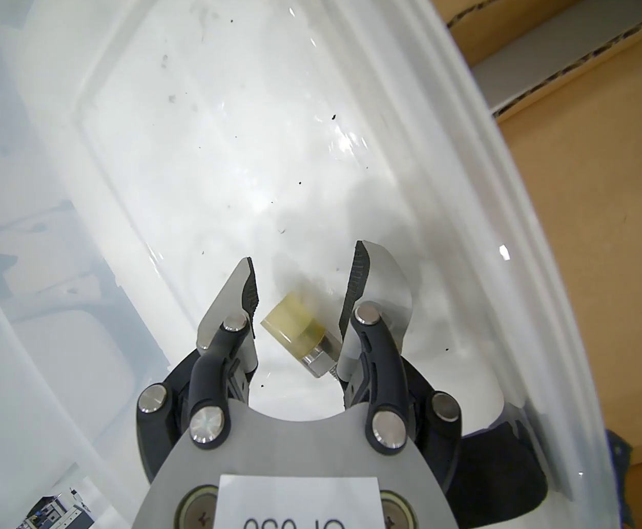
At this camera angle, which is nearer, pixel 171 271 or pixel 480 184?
pixel 480 184

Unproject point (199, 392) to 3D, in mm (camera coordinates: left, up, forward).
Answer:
(33, -34, 63)

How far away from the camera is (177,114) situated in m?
0.138

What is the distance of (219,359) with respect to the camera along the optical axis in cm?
7.3

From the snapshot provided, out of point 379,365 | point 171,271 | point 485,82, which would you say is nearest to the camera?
point 379,365

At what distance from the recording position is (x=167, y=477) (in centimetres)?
4.8

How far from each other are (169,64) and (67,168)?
5.63 inches

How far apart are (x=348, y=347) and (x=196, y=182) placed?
0.135 metres

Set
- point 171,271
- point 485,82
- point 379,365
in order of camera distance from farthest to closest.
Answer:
point 171,271, point 485,82, point 379,365

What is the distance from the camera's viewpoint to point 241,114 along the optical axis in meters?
0.127

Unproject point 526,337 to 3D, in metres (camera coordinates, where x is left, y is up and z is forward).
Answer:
(-0.096, -0.035, 0.119)

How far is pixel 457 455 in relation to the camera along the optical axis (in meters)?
0.061

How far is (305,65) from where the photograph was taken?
11.1 centimetres

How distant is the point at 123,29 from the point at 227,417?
22.0 cm

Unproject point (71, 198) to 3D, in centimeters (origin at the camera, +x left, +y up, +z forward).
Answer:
(22.1, 5.8, 19.4)

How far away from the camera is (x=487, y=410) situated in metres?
0.137

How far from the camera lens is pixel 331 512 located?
0.046m

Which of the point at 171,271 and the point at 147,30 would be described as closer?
the point at 147,30

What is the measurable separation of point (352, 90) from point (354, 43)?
1.9 cm

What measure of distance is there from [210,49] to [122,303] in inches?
8.73

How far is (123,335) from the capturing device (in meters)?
0.233

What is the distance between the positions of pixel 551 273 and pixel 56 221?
372mm

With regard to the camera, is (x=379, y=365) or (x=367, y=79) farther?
(x=367, y=79)
